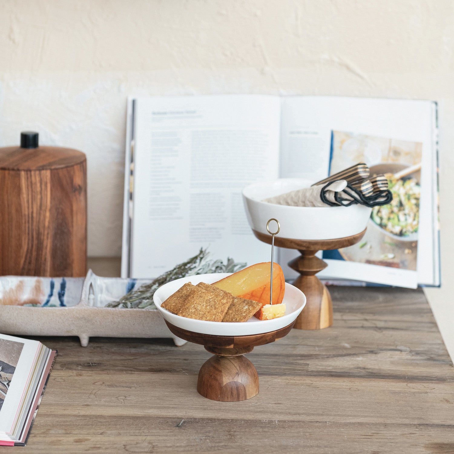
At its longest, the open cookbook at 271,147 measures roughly 47.4cm.
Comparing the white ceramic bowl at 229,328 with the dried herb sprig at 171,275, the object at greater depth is the dried herb sprig.
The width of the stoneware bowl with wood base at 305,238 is 14.0cm.
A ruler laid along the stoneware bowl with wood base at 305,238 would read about 19.7cm.
